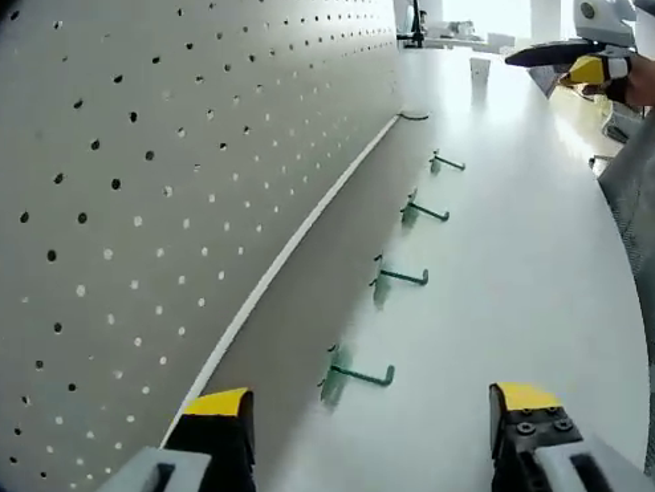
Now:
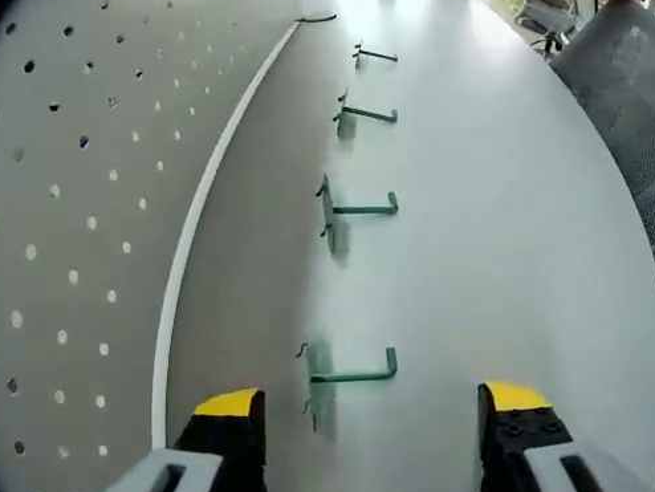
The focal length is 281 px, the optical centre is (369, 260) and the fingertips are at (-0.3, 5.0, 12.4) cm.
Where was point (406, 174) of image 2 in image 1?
[444, 259]
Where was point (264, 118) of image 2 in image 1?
[350, 199]
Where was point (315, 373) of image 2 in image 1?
[335, 364]
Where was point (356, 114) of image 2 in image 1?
[418, 210]
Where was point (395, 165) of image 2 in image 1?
[438, 252]
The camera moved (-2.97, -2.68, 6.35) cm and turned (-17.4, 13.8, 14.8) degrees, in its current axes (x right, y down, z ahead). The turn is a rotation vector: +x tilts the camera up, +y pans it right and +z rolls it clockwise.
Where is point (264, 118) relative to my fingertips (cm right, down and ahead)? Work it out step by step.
Match in image 1: (350, 199)
Lens distortion: too large to triangulate
Estimated depth ≈ 20.1 cm
Right of the camera ≈ -8.7 cm
Down from the camera ≈ -11.8 cm
From the fingertips = (right, down, depth) − fingertips = (-8.7, -11.8, 20.1) − (-0.3, 5.0, 12.4) = (-8.4, -16.8, 7.7) cm
If I closed now, would that point be between the fingertips? no
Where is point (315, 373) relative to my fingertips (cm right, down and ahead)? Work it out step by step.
Match in image 1: (335, 364)
Lens distortion: small
With the camera's turn undone = (335, 364) rotated by (17.4, -13.8, -14.8) degrees = (285, 291)
Disparity in y = 291 − 373 = -82 px
Pixels from centre = 291 − 260 = 31 px
Depth = (focal length × move down − pixels from centre × move ahead) ÷ disparity = (281 × (-2.68) − 31 × 6.35) ÷ (-82) = (-753.08 − 196.85) ÷ (-82) = -949.93 ÷ (-82) = 11.6 cm
Right of the camera ≈ -2.4 cm
Down from the camera ≈ 5.0 cm
From the fingertips = (right, down, depth) − fingertips = (-2.4, 5.0, 11.6) − (-0.3, 5.0, 12.4) = (-2.1, 0.0, -0.8) cm
If I closed now, would that point be between the fingertips? maybe
